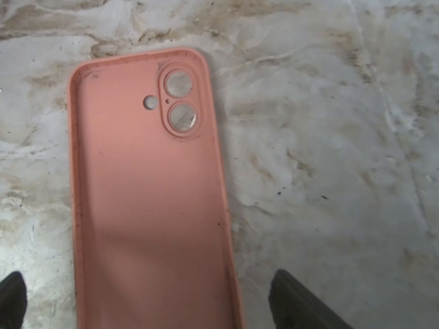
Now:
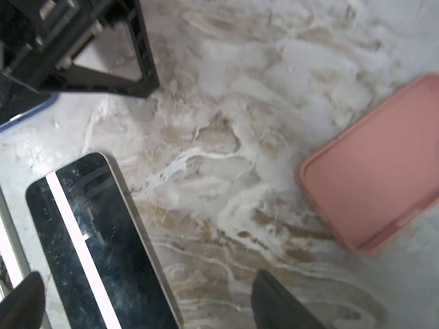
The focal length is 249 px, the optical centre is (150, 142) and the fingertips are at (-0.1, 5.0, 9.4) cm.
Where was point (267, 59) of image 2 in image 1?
out of view
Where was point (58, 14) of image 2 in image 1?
out of view
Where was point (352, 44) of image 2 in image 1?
[72, 10]
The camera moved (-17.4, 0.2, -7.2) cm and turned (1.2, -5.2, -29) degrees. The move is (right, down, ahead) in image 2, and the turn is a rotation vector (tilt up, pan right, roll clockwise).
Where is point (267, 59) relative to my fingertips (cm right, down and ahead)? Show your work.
Same point in image 1: out of view, so can't triangulate
Depth by eye ≈ 22.2 cm
Right of the camera ≈ 10.4 cm
Down from the camera ≈ -6.9 cm
From the fingertips = (right, down, depth) - fingertips = (10.4, -6.9, 22.2) - (-0.1, 5.0, 9.4) = (10.5, -11.9, 12.8) cm
Would the fingertips close on that exact spot? no
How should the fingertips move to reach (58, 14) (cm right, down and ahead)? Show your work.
Same point in image 1: out of view, so can't triangulate
Depth by eye ≈ 10.4 cm
Right of the camera ≈ -3.8 cm
Down from the camera ≈ -5.0 cm
From the fingertips = (right, down, depth) - fingertips = (-3.8, -5.0, 10.4) - (-0.1, 5.0, 9.4) = (-3.7, -10.0, 1.0) cm
Would the fingertips close on that exact spot? no
